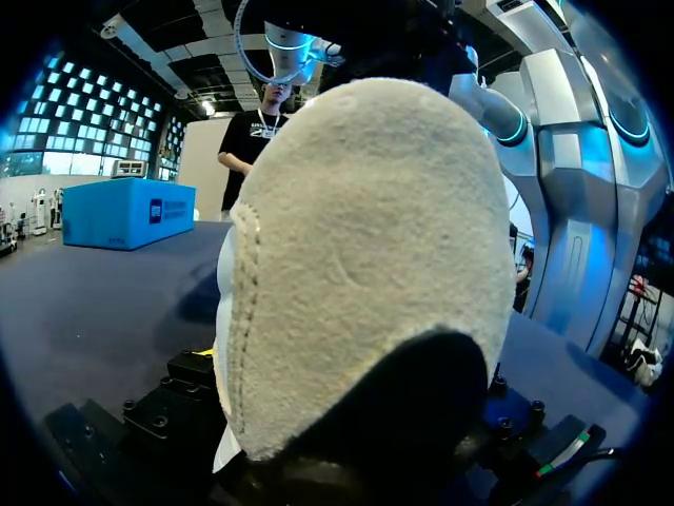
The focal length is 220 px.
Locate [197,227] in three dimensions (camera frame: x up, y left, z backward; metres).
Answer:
(0.112, 0.499, -0.692)

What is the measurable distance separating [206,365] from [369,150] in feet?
0.270

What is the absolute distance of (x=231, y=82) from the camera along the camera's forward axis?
353.5 centimetres

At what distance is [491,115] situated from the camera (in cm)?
33.8

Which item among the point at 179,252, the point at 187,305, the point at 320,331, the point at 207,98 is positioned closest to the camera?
the point at 320,331

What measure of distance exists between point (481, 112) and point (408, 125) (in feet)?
1.692

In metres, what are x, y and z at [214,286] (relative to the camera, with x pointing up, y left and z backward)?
(-0.033, 0.141, -0.232)

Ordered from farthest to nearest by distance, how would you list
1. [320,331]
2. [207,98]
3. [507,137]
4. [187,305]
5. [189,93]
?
[207,98], [189,93], [507,137], [187,305], [320,331]

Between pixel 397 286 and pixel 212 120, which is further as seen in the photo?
pixel 212 120

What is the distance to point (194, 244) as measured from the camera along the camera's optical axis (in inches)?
16.81

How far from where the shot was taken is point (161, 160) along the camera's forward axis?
406.7 centimetres

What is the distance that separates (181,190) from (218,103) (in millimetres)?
5825

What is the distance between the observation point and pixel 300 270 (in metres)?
0.041

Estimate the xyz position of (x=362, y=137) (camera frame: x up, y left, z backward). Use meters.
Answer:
(0.025, -0.006, -0.042)

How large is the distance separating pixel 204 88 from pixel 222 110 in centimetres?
85.8

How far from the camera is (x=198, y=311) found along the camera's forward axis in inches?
6.72

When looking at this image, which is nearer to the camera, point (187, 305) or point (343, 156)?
point (343, 156)

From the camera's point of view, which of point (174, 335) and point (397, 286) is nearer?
point (397, 286)

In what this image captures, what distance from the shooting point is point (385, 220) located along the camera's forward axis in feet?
0.133

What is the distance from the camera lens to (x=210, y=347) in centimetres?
12.8

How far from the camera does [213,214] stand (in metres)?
2.260

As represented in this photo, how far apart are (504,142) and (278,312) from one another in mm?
693

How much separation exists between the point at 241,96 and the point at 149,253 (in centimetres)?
574.7
